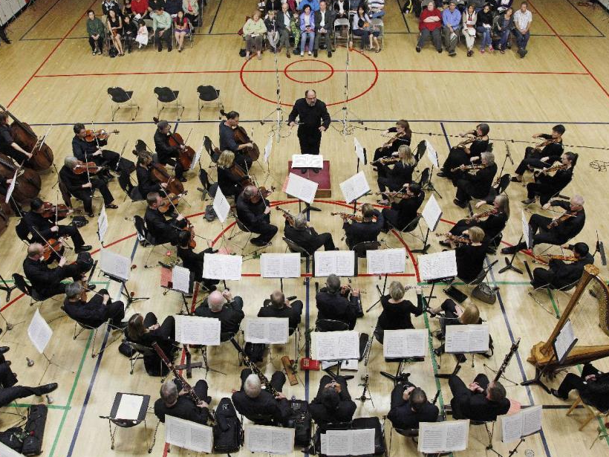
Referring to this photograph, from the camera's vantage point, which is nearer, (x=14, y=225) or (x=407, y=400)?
(x=407, y=400)

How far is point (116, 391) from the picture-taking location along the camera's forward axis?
7950 mm

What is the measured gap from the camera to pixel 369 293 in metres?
9.31

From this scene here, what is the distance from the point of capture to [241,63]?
54.5 ft

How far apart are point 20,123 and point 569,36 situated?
1797 centimetres

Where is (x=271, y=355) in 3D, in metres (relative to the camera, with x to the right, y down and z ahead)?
(-0.55, 2.13, 8.39)

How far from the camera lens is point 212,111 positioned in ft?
47.3

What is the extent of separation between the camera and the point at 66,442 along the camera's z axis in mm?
7357

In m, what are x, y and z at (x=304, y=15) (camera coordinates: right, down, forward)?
(-0.01, -6.99, 16.55)

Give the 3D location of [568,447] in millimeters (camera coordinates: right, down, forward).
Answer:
(3839, 3185, 7209)

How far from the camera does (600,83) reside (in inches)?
608

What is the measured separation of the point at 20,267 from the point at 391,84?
37.0 ft

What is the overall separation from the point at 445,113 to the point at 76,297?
10.8m

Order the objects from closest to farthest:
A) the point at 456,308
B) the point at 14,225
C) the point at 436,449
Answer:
the point at 436,449 < the point at 456,308 < the point at 14,225

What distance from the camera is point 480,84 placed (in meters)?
15.5

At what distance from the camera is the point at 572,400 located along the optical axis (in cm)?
771

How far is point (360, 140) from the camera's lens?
1322 cm

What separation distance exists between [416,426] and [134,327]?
4.16m

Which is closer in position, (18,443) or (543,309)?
(18,443)

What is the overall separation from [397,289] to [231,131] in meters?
5.68

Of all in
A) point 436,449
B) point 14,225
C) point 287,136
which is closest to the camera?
point 436,449

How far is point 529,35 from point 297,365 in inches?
566

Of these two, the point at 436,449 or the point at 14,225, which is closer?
the point at 436,449
